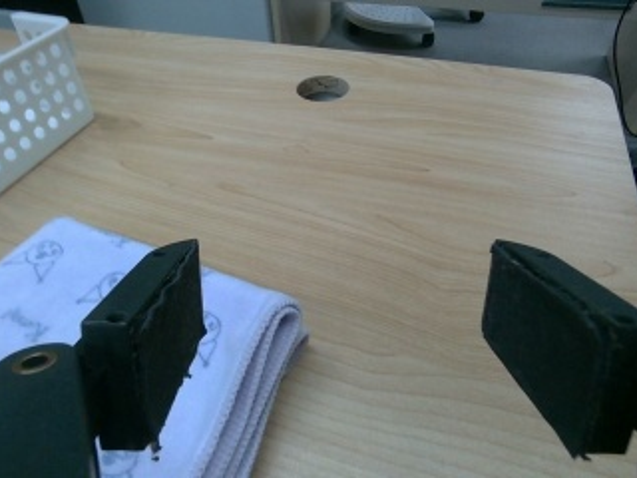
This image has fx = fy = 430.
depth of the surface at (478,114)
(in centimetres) 36.4 centimetres.
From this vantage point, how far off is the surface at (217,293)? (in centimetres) 20.8 centimetres.
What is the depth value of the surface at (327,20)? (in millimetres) 1850 millimetres.
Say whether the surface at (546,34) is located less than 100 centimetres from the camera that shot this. Nope.
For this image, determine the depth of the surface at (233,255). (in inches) 10.4 inches.
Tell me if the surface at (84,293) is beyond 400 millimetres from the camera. Nope.
